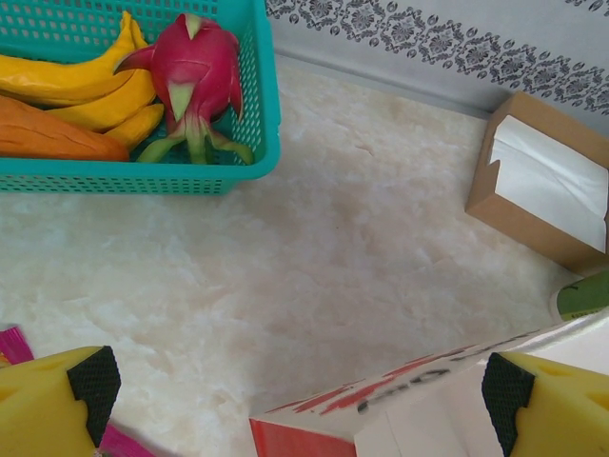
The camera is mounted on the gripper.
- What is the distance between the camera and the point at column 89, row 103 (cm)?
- 39.0 cm
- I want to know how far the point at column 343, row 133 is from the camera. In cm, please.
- 51.2 cm
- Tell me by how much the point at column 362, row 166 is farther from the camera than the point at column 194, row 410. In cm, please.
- 15.7 cm
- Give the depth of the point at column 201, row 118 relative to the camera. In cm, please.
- 39.4 cm
